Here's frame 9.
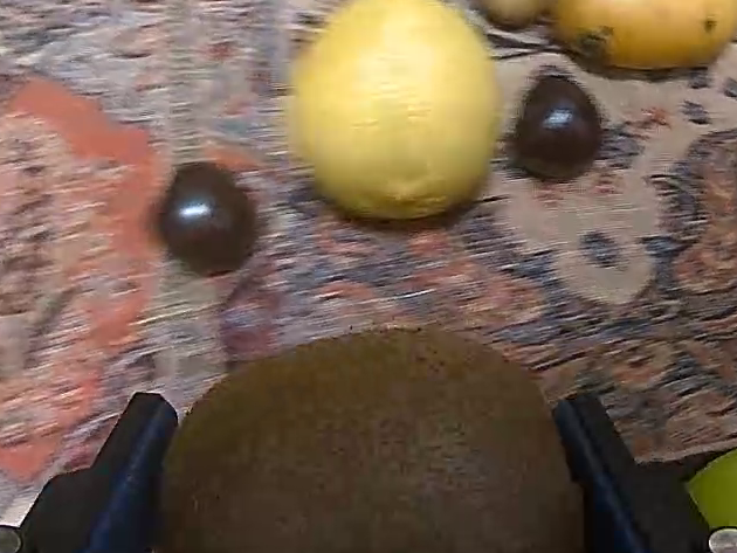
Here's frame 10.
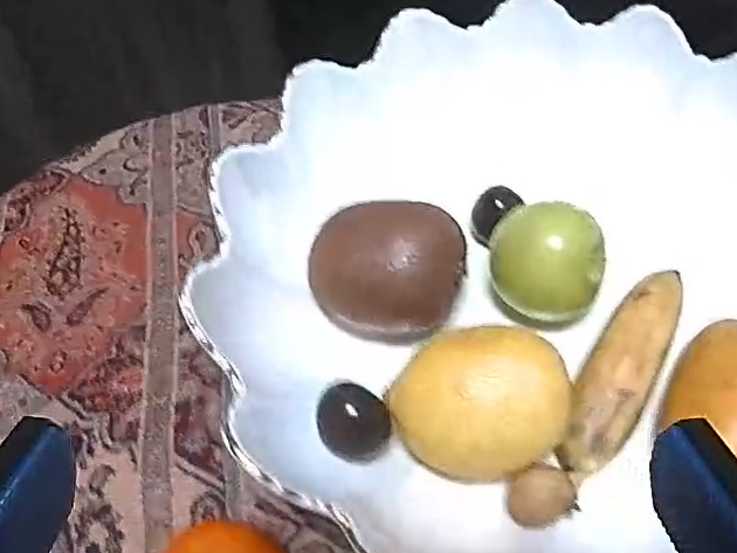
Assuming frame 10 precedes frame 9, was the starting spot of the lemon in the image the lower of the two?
yes
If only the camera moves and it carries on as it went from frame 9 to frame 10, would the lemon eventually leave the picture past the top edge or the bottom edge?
the bottom edge
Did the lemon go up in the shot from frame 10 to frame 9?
yes
